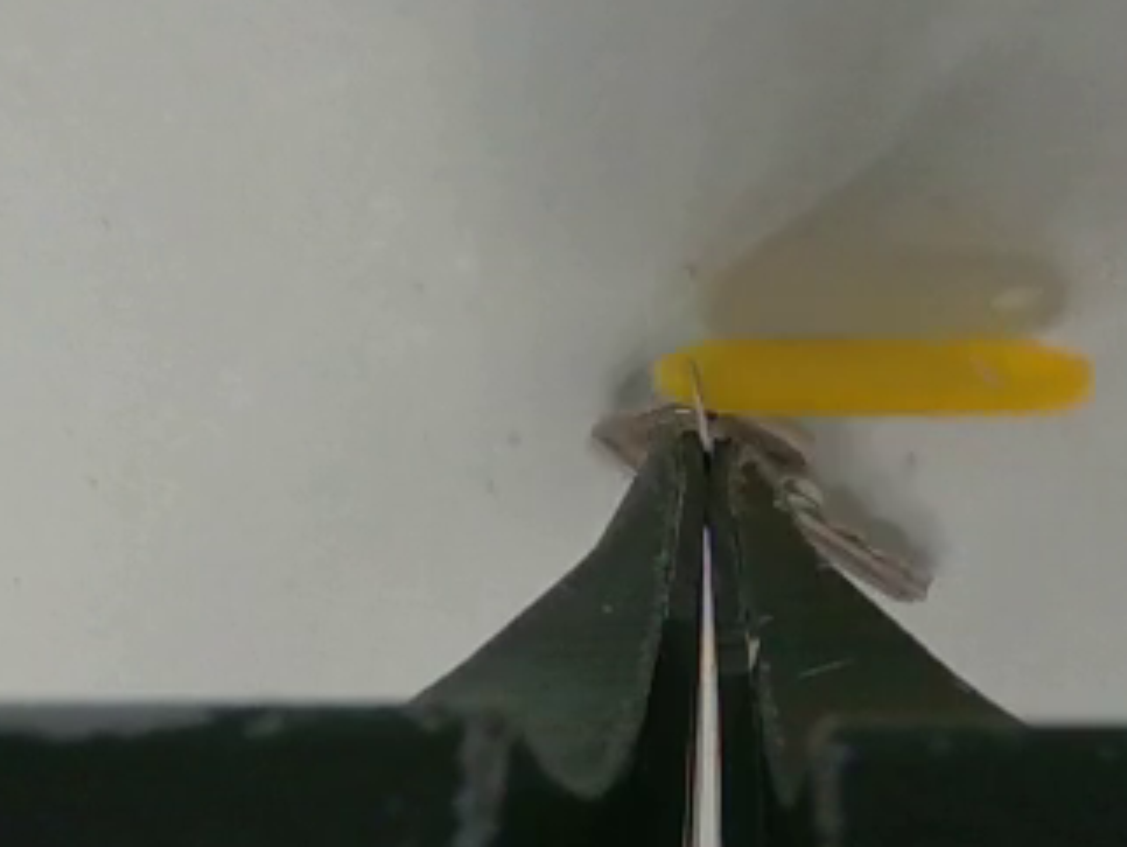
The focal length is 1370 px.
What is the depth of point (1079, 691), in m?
0.201
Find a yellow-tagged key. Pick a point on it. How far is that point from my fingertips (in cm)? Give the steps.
Where the fingertips would meet: at (708, 461), depth: about 14.9 cm
Yellow-tagged key: at (747, 376), depth: about 16.2 cm
Ahead = object depth - fingertip depth = 16.2 - 14.9 = 1.3 cm
Right of the fingertips: about 0.4 cm
Down from the fingertips: about -0.9 cm
Distance = sqrt(ahead^2 + right^2 + down^2) = sqrt(1.3^2 + 0.4^2 + (-0.9)^2) = 1.6 cm
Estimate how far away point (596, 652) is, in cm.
8.7
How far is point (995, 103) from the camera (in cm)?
14.9
